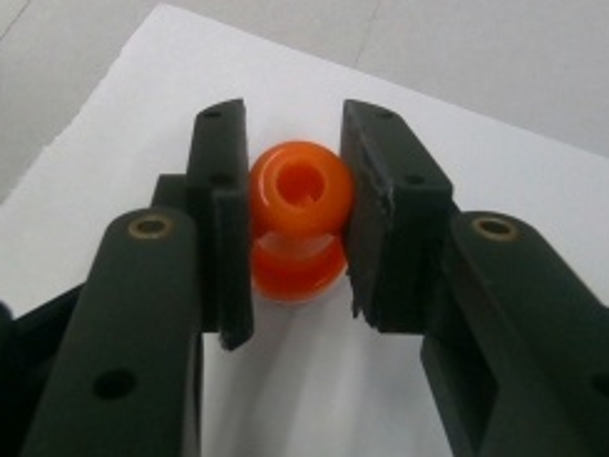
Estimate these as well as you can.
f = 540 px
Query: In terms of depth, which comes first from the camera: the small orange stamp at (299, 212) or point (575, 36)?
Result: The small orange stamp at (299, 212)
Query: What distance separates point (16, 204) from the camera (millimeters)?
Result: 117 millimeters
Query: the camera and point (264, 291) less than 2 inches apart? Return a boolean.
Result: False
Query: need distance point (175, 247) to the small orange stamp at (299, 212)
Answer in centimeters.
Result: 3.1 centimeters
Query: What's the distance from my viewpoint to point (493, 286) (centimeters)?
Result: 6.6 centimeters
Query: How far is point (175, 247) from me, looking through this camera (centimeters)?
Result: 6.9 centimeters
